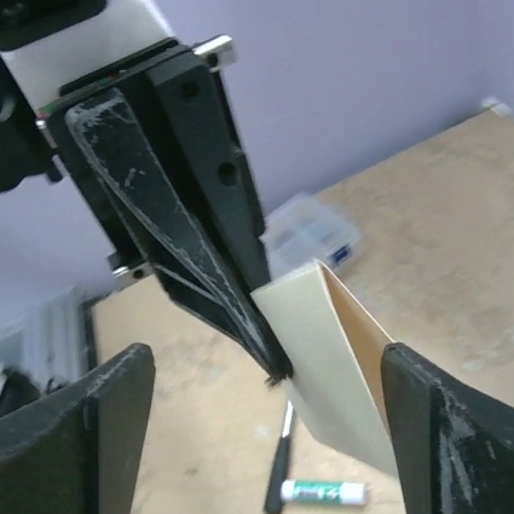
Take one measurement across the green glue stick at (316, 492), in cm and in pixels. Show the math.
Actual size ≈ 8.3 cm
Endpoints: (281, 491), (365, 494)
Apparent size = √((365 − 281)² + (494 − 491)²) = 84 px
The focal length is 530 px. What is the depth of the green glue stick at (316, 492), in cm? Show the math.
Distance from the camera = focal length × actual size ÷ apparent size = 530 × 8.3 ÷ 84 = 52.4 cm
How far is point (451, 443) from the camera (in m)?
0.111
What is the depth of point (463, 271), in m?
0.638
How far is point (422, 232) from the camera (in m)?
0.701
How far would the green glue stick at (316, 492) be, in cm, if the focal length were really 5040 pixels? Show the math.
Distance from the camera = focal length × actual size ÷ apparent size = 5040 × 8.3 ÷ 84 = 498.0 cm
